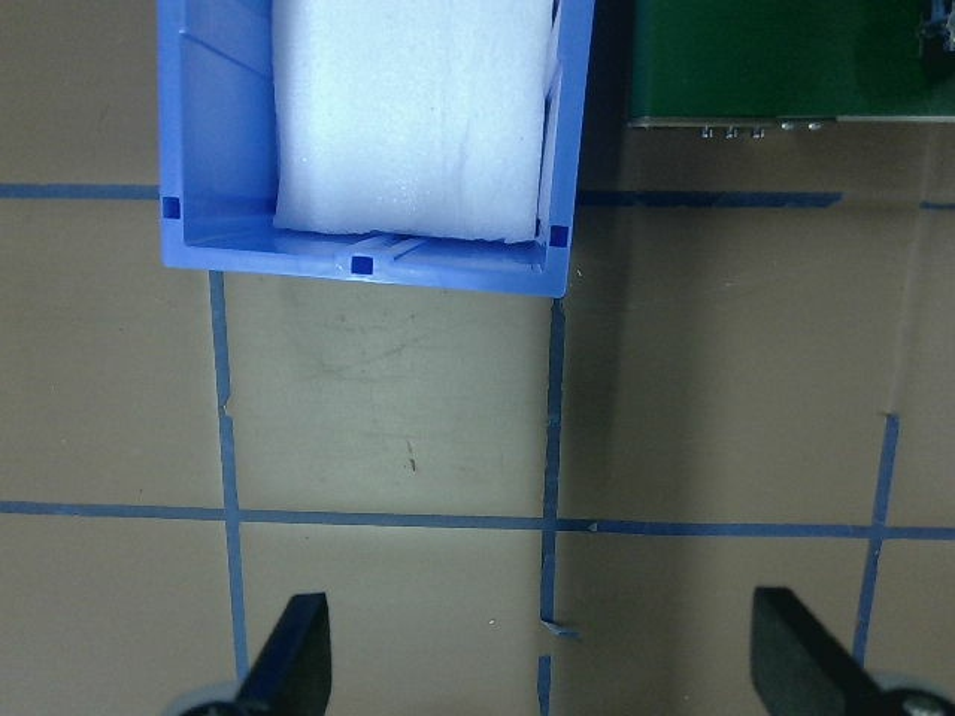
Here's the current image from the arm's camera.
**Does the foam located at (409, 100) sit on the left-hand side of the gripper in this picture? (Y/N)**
Y

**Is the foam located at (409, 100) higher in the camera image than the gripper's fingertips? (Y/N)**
Y

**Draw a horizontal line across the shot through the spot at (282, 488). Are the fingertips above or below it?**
below

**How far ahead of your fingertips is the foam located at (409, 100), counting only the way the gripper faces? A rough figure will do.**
28 cm

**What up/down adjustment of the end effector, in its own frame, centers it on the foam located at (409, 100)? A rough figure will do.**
up: 18 cm

